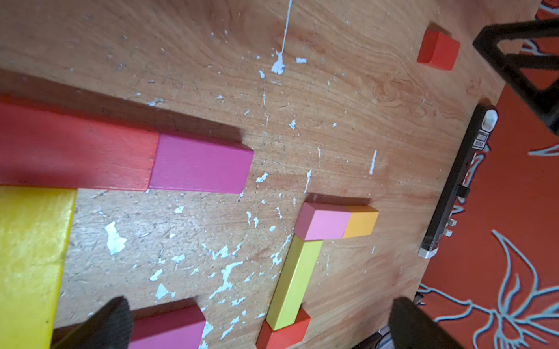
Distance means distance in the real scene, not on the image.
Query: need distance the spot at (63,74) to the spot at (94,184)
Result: 4.6 cm
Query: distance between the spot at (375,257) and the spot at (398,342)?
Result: 31.7 cm
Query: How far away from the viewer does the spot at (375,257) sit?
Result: 39.4 cm
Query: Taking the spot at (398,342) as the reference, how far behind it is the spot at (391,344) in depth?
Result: 52.5 cm
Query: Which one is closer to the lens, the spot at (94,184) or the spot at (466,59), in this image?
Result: the spot at (94,184)
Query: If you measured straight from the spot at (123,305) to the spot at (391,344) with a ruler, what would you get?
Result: 67.9 cm
